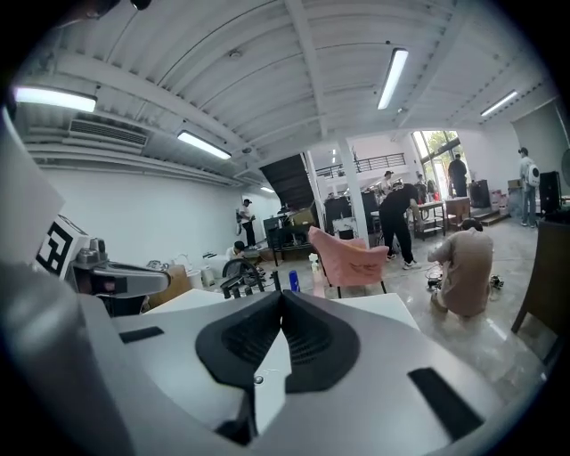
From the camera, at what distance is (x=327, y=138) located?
282.8cm

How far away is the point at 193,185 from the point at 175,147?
1281 mm

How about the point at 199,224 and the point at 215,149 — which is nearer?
the point at 215,149

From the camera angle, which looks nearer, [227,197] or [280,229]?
[280,229]

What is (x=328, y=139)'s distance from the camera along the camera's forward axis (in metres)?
2.827

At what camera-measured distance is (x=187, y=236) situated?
9.302ft

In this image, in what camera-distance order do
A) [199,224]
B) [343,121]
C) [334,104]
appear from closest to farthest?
[334,104] < [343,121] < [199,224]

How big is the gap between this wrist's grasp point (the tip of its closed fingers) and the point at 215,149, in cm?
287.0

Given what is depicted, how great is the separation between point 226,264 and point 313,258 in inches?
19.02

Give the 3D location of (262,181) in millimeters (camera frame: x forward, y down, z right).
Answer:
(5097, -1740, -934)

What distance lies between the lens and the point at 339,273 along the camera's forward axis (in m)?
1.181

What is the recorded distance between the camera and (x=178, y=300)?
829mm

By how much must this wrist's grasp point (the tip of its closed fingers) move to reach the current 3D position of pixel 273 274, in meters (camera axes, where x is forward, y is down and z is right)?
(0.567, 0.203, -0.057)

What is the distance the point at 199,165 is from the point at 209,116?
174.7cm

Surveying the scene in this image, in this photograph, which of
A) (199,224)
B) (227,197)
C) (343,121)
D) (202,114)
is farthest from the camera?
(227,197)

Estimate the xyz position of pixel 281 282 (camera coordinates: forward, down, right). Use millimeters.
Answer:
(2177, 970, -72)

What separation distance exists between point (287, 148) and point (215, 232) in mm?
3029

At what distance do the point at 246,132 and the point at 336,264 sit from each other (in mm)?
2868

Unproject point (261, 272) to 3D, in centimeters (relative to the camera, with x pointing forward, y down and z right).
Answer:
(269.5, 97.1, -51.4)

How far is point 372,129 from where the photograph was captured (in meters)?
2.475

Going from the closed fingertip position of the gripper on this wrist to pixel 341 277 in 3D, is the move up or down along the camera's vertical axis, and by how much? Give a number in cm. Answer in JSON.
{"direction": "down", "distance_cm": 43.5}

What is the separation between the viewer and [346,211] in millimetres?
3121

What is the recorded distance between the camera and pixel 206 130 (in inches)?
76.91

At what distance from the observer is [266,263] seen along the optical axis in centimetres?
341.9

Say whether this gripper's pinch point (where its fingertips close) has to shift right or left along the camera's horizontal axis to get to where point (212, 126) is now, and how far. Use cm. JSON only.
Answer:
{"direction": "left", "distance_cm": 123.3}

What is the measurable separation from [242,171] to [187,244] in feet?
8.023

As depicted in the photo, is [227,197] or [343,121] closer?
[343,121]
